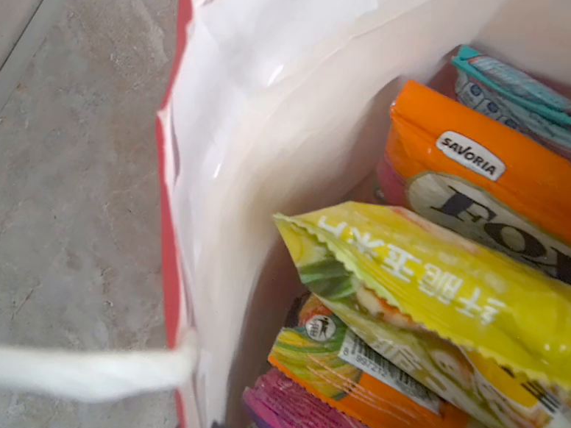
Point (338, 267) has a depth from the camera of 0.167 m.
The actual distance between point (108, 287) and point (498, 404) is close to 0.241 m.
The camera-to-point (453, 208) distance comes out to 0.192 m.
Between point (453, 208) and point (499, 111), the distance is 0.040 m.
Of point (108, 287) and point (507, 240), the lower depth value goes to point (507, 240).
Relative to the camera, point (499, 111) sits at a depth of 0.199 m.
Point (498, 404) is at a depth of 0.161 m.
